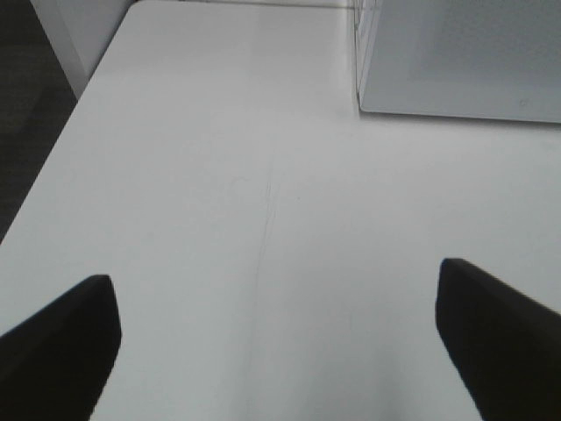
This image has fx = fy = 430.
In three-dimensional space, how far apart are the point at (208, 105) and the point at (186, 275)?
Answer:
23.3 cm
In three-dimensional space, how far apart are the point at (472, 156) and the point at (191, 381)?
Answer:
37.0 cm
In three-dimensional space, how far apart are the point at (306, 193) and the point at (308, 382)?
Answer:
18.7 cm
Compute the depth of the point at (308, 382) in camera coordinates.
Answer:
34.0 cm
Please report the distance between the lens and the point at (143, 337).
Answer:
36.2 cm
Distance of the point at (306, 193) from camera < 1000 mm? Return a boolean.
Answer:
true
